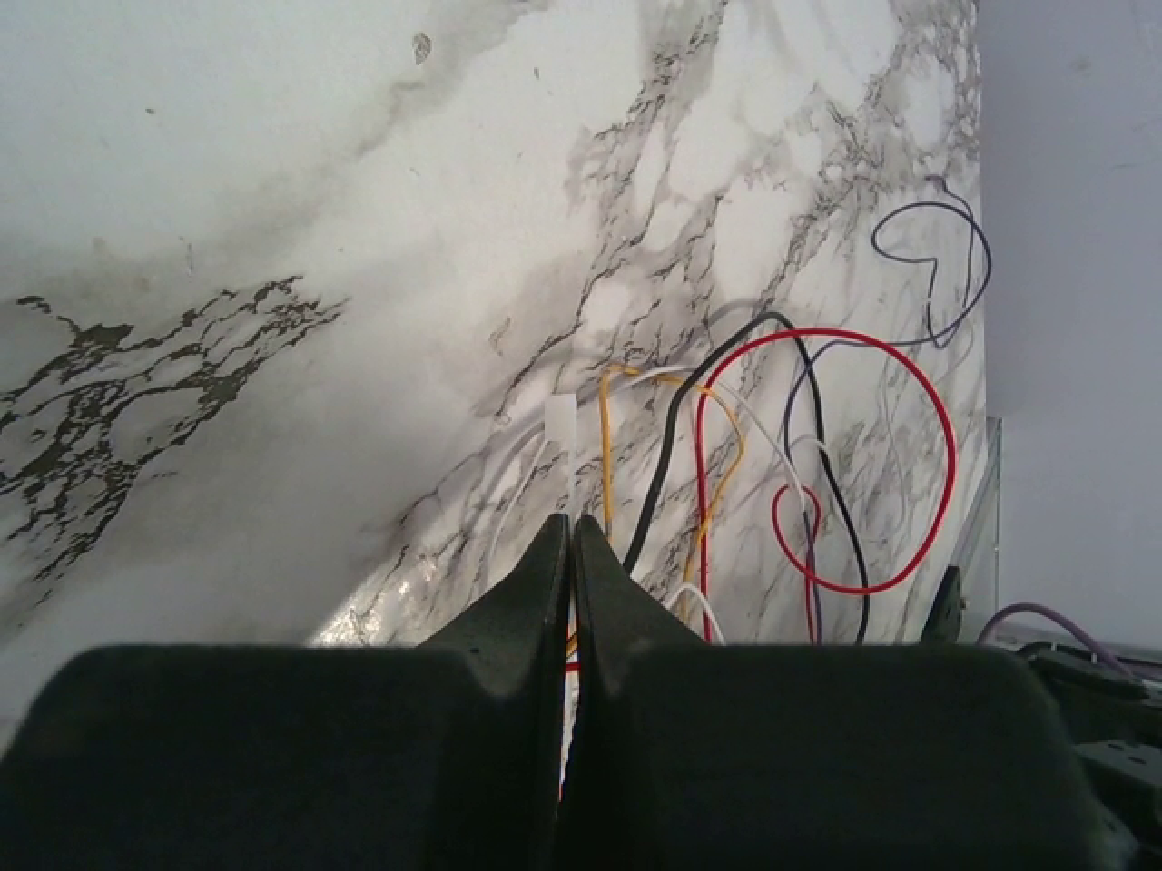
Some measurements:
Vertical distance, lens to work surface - 118 mm
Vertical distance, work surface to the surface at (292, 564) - 0 mm
